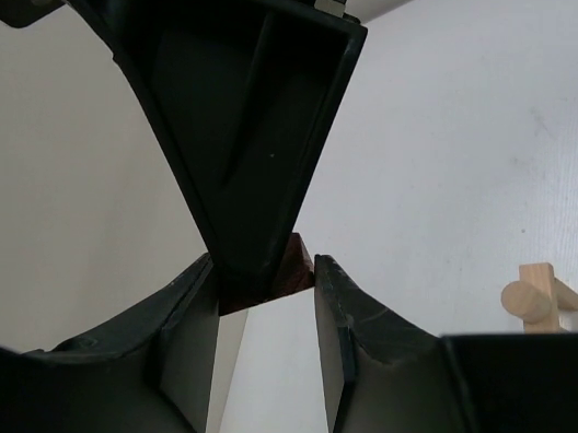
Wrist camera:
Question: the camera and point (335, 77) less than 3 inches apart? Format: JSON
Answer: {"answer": false}

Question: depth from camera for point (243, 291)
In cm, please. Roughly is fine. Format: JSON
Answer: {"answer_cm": 13}

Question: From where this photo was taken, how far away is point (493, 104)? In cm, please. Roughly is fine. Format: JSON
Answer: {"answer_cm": 57}

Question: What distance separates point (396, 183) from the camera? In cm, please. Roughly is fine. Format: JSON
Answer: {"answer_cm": 64}

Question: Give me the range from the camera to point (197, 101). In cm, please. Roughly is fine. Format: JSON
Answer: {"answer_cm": 12}

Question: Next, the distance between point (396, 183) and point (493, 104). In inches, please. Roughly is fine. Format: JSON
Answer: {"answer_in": 6}

